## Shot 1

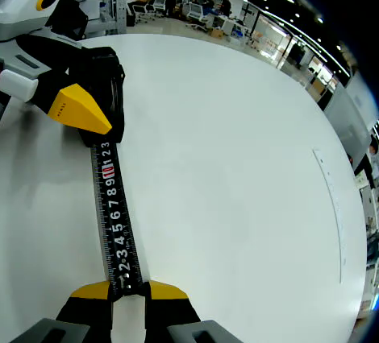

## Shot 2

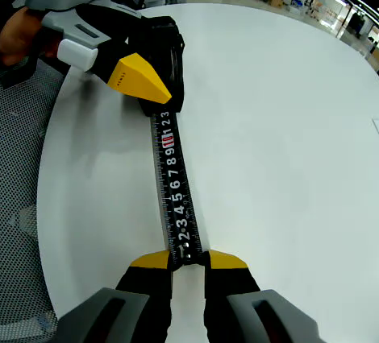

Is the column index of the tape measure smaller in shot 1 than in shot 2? yes
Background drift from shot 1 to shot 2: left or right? right
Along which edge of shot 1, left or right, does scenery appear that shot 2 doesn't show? right
